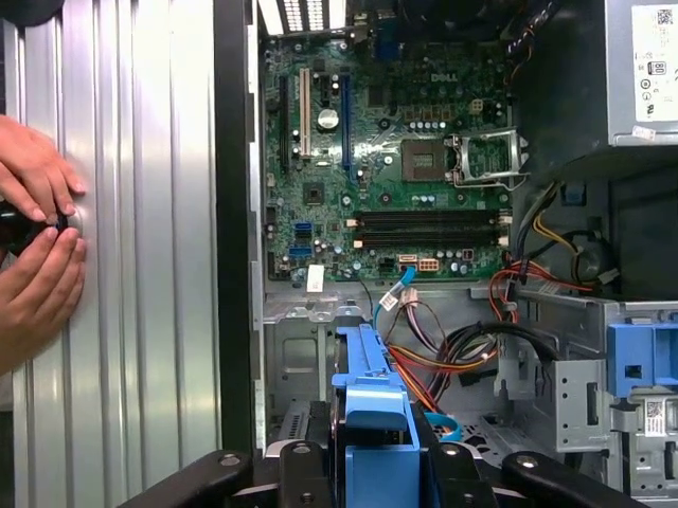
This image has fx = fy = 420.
[INFO] estimated depth of the blue rail near [371, 413]: 12 centimetres.
[INFO] nearer item, the point at [567, 476] vs the point at [118, 26]: The point at [567, 476].
[INFO] the point at [118, 26] to the blue rail near [371, 413] straight line: 49 centimetres.
[INFO] the point at [599, 127] depth value: 29 centimetres.
[INFO] direct distance the point at [541, 484]–the point at [649, 238]: 37 centimetres.
[INFO] depth to the point at [649, 238]: 37 centimetres.
